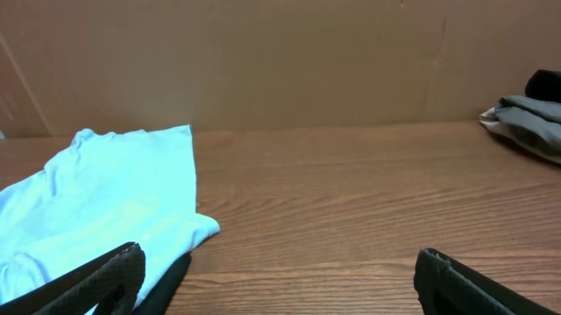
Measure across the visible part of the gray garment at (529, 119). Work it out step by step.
Actual size ≈ 8.2 cm
Edge pixels: (525, 143), (533, 100)
Size in pixels = √((533 − 525)² + (143 − 100)²) = 44 px
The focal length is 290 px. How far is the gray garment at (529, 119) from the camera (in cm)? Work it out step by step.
Distance = focal length × actual size ÷ size in pixels = 290 × 8.2 ÷ 44 = 54.0 cm
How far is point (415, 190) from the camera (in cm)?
42.2
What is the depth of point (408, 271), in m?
0.30
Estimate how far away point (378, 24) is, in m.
0.54
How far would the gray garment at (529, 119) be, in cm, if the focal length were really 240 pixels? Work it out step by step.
Distance = focal length × actual size ÷ size in pixels = 240 × 8.2 ÷ 44 = 44.7 cm
